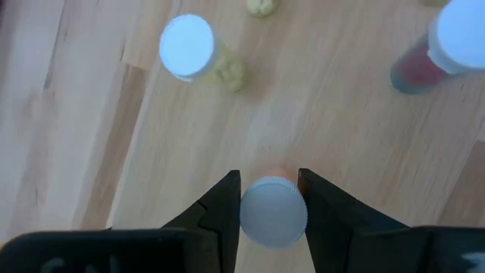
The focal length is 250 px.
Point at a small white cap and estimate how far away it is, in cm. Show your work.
Pixel: (273, 205)
Edges: (273, 177), (273, 248)
Apparent span = 248 - 177 = 71 px
True span ≈ 2.6 cm
Depth = focal length · true span / apparent span = 250 · 2.6 / 71 = 9.2 cm
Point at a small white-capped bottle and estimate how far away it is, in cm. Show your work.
Pixel: (198, 58)
Edges: (181, 79), (219, 41)
Apparent span = √((219 - 181)² + (79 - 41)²) = 54 px
True span ≈ 2.3 cm
Depth = focal length · true span / apparent span = 250 · 2.3 / 54 = 10.6 cm
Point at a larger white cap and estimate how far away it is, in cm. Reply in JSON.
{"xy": [457, 29], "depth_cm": 8.0}
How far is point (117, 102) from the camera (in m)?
0.252
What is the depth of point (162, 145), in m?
0.237
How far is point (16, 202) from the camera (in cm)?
29.8
